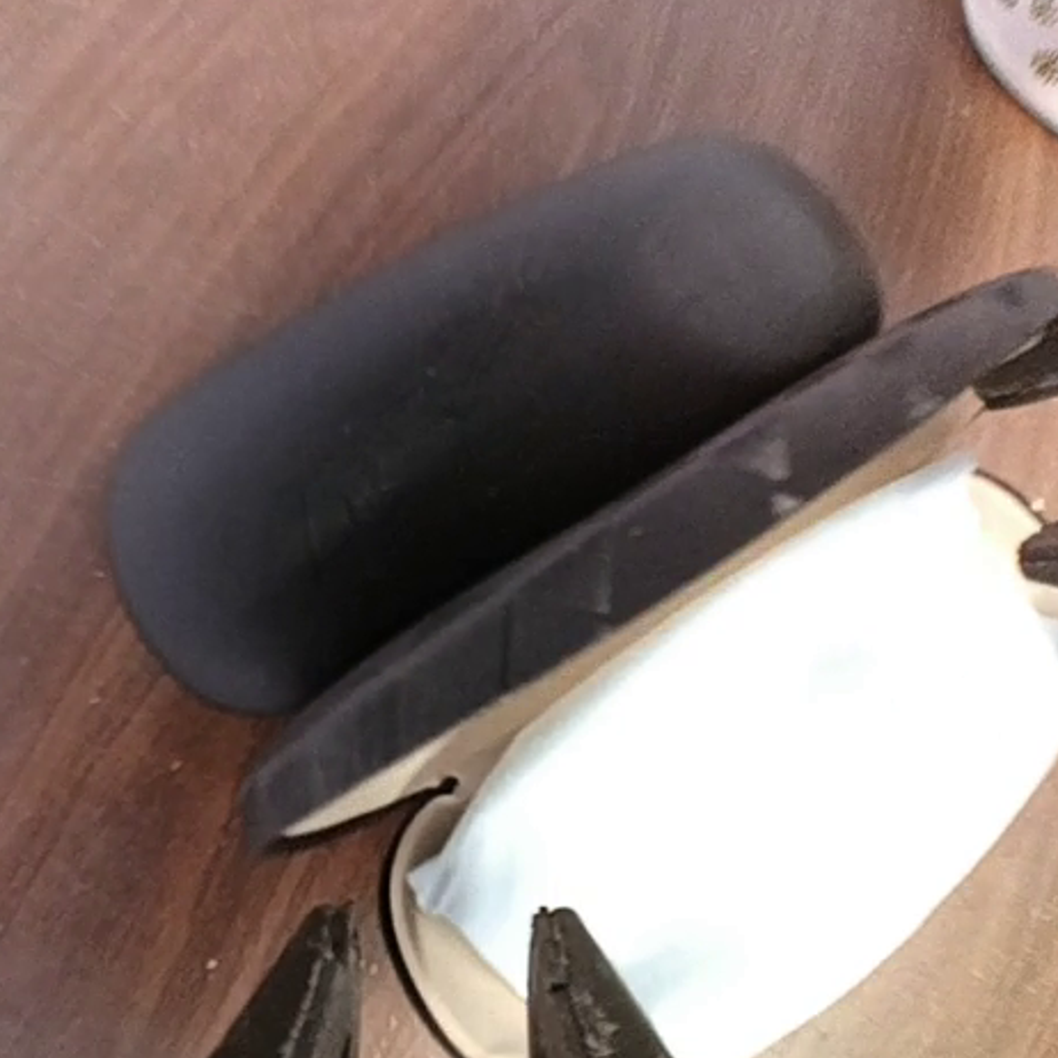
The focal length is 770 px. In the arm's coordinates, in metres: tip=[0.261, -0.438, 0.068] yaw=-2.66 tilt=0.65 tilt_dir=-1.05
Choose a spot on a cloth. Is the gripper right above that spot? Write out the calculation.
Cloth: at (759, 800)
Going straight down, the gripper lands at: (446, 906)
Error right in the image ≈ 0.053 m
Error up in the image ≈ 0.015 m
Image right, in the arm's axes = (cos(yaw), sin(yaw)) = (cos(-2.66), sin(-2.66)) = (-0.886, -0.463)
Image up, in the arm's axes = (-sin(yaw), cos(yaw)) = (0.463, -0.886)
Move = error right · image right + error up · image up = 0.053 · (-0.886, -0.463) + 0.015 · (0.463, -0.886) = (-0.040, -0.038) m
Target = tip + move = (0.261, -0.438) + (-0.040, -0.038) = (0.221, -0.476) m
Length of the move = √((-0.040)² + (-0.038)²) = 0.055 m
Lined up (within 0.02 m)? 0.055 ≥ 0.02, so no
